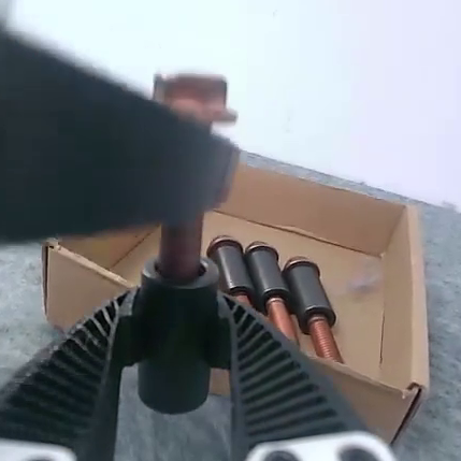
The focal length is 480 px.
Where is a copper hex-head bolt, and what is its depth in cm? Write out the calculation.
Pixel: (314, 311)
Opposite edges: (296, 317), (329, 305)
Size in pixels = sqrt((329 - 296)^2 + (317 - 305)^2) = 35 px
Actual size: about 1.7 cm
Depth = focal length * actual size / size in pixels = 480 * 1.7 / 35 = 23.3 cm
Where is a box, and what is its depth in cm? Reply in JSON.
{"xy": [359, 235], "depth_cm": 31.4}
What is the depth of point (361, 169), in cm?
44.1
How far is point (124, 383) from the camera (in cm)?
19.7
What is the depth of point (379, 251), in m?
0.313
